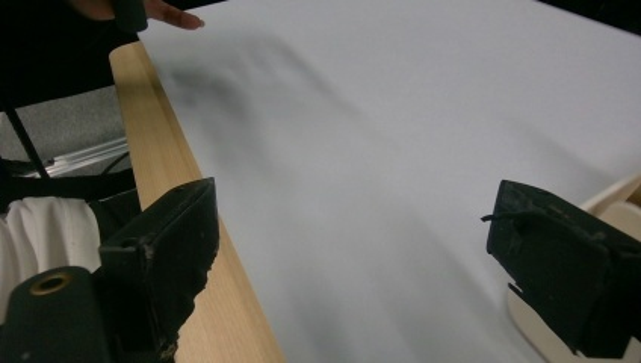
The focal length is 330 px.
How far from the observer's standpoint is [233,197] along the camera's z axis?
252 millimetres

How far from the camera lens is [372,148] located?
278 millimetres

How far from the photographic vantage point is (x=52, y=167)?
1.217 metres

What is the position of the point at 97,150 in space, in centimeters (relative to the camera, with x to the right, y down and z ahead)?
(-86.2, -11.9, 126.5)

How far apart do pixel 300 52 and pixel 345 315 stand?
31.2cm

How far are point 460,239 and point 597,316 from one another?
6.28 inches

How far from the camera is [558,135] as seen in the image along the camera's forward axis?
27.8 cm

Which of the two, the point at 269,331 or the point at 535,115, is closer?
the point at 269,331

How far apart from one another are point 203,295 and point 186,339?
2.8 centimetres

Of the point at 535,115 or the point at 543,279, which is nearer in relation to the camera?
the point at 543,279

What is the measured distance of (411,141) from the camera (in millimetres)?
282

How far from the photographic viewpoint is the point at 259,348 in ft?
0.650

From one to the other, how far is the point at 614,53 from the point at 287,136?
1.210 ft

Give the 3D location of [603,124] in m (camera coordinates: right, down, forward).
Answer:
(0.247, -0.049, 0.284)

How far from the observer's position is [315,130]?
29.8 centimetres

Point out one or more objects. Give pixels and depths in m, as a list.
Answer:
- tabletop [162, 152]: 0.311 m

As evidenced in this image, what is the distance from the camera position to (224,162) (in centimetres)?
27.8

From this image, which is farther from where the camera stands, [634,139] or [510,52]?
[510,52]
